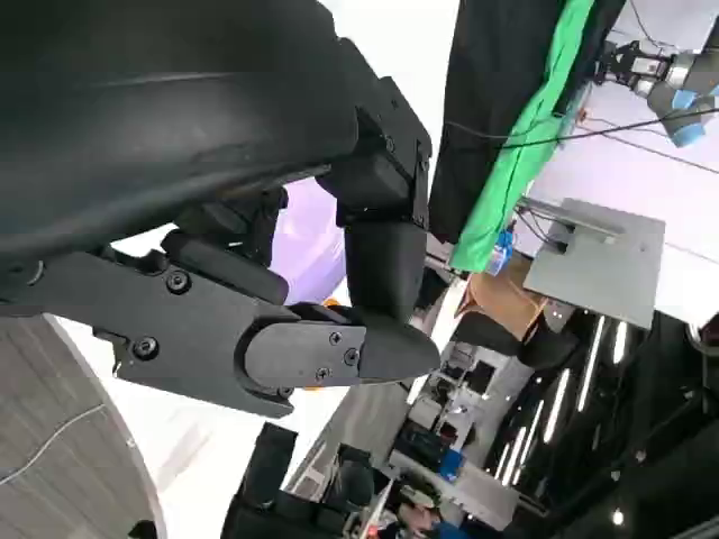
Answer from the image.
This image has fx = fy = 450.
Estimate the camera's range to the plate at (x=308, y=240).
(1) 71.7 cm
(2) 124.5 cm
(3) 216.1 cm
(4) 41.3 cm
4
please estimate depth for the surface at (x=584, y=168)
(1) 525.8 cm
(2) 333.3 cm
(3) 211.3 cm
3
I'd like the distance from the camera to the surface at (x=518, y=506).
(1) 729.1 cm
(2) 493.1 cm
2
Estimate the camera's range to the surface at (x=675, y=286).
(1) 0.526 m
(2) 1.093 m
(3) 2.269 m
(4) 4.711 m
3
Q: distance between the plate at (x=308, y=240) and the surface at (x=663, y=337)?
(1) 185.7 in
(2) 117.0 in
1
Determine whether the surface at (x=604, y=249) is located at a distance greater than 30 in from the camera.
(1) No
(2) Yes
2
